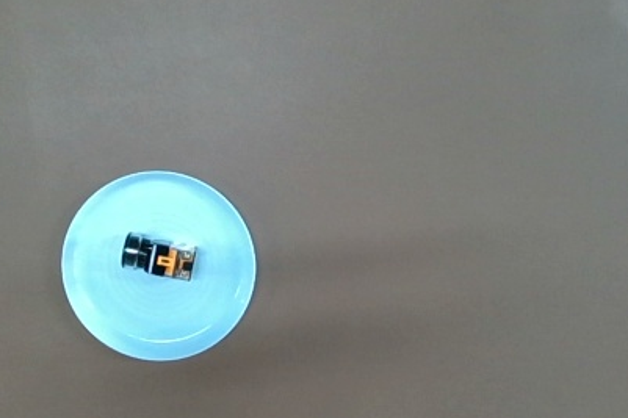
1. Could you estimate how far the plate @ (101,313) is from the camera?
about 59.5 cm
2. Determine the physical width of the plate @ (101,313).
about 18.6 cm
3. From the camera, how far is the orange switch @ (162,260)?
about 56.2 cm
